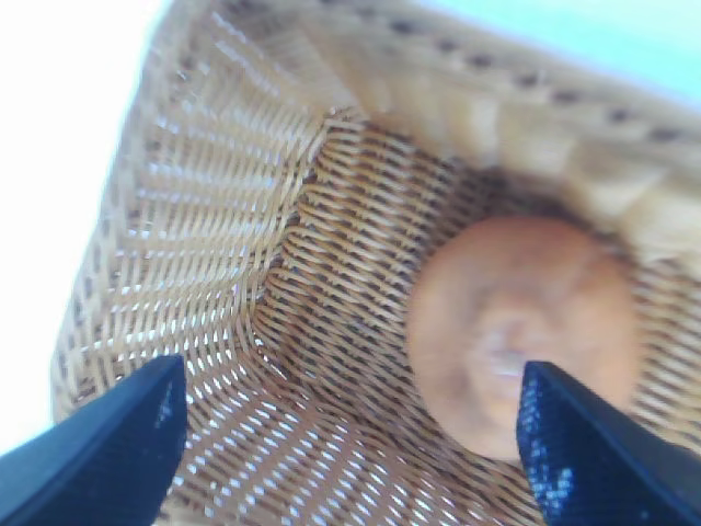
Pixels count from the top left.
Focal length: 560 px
> In three-dimensional space, how far apart are the orange at (515, 328) and the surface at (503, 233) (cm)?
It comes to 3.4 cm.
> Tell me whether the surface at (398, 502) is closer to the camera than the surface at (256, 44).
No.
> what is distance of the orange at (515, 328) to the camera
Report lengths in cm.
17.6 cm, roughly.
> What's the distance from my viewpoint to the surface at (512, 84) (cm)?
Approximately 14.7 cm.
